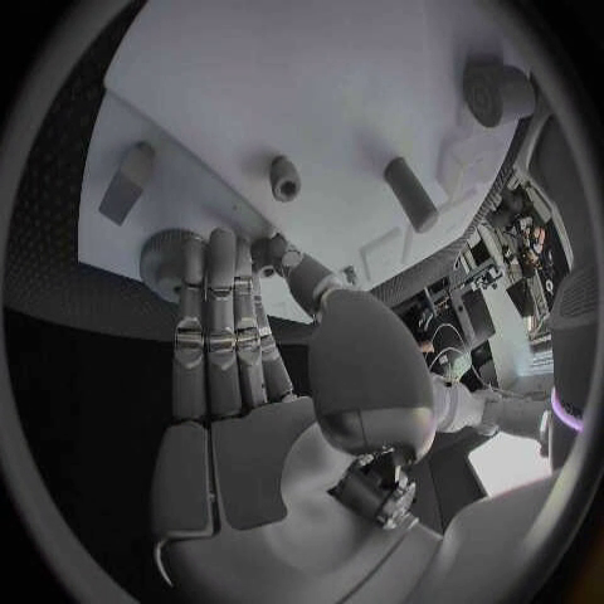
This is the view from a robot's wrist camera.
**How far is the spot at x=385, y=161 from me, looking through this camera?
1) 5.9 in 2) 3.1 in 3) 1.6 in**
2

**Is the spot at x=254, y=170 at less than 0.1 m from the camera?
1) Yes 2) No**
1

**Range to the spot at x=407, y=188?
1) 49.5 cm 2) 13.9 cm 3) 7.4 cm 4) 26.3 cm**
3

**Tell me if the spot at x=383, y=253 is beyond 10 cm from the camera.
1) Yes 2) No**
1

